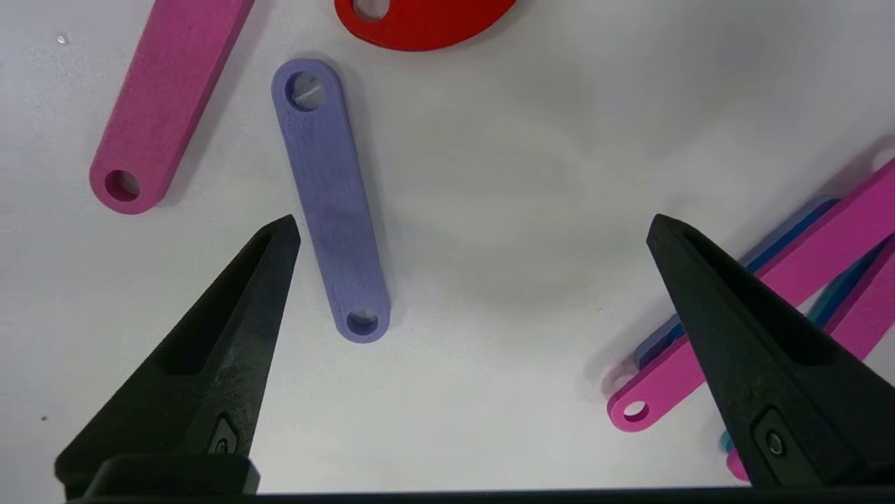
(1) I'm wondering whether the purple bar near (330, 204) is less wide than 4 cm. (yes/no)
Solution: yes
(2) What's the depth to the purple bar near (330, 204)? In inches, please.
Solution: 5.2 in
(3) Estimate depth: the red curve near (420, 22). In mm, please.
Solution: 116 mm
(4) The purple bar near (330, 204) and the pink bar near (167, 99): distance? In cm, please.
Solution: 4.9 cm
